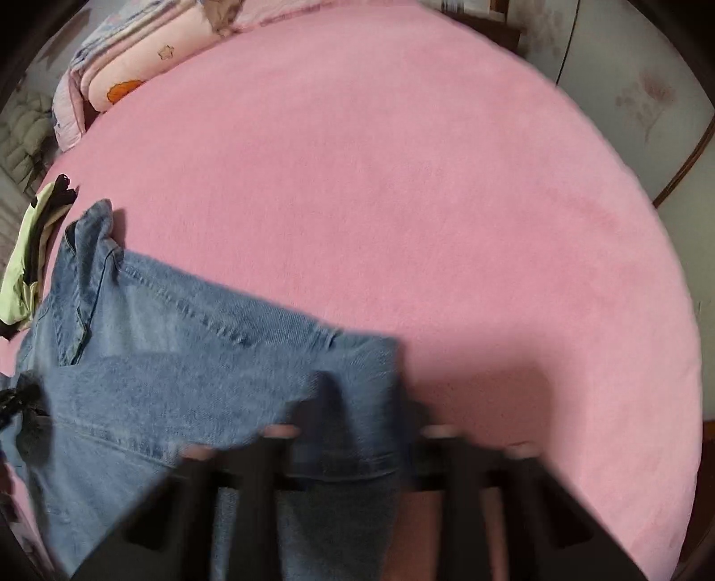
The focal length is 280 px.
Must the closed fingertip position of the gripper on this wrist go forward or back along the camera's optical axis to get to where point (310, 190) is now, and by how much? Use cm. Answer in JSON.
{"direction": "forward", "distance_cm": 3.8}

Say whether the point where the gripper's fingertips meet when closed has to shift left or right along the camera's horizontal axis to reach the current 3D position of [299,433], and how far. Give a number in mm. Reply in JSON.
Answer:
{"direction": "left", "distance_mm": 19}

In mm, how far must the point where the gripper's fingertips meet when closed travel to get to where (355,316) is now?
32

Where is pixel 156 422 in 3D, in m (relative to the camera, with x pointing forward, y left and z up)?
(0.111, 0.112, -0.064)

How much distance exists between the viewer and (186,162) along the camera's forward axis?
0.685 ft

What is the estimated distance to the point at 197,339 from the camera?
0.447ft

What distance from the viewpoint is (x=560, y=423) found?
0.10 metres

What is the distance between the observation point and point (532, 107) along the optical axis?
18.9 centimetres

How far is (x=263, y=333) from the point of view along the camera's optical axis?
0.430ft

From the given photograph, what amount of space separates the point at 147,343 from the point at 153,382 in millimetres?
33

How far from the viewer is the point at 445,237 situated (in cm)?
14.2

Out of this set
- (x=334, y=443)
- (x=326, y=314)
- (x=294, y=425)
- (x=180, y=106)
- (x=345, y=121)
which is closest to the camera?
(x=294, y=425)

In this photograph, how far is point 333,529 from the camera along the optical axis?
9.1 cm

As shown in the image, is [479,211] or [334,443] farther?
[479,211]

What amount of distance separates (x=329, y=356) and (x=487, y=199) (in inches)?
5.20

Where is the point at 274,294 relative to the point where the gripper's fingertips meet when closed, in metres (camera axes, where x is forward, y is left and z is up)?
(0.014, 0.046, 0.043)

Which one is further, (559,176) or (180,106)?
(180,106)

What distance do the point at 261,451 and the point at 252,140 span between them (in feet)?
0.80

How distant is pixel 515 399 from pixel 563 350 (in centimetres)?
3.9

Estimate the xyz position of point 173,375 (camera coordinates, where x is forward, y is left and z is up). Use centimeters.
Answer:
(12.5, 10.3, -3.8)

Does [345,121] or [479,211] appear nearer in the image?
[479,211]

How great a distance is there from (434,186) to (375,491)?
17.0cm

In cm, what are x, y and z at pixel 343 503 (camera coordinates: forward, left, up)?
(9.6, 0.6, -8.4)

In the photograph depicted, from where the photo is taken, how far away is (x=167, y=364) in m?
0.13

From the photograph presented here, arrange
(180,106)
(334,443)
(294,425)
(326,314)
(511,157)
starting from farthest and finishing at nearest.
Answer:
(180,106) → (511,157) → (326,314) → (334,443) → (294,425)

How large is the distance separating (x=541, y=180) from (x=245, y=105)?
0.31 metres

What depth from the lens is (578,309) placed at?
0.384ft
